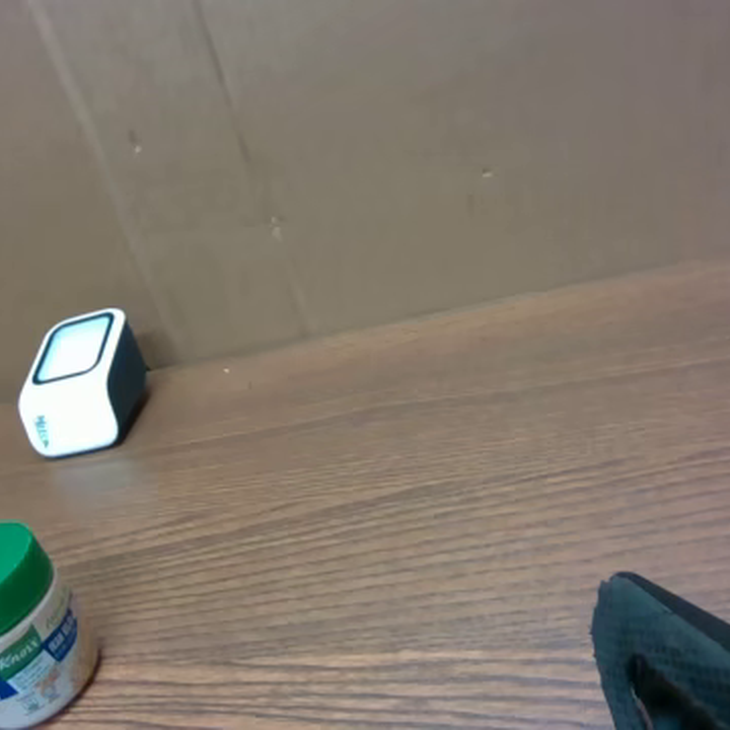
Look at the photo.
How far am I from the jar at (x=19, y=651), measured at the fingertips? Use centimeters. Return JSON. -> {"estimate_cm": 26.5}
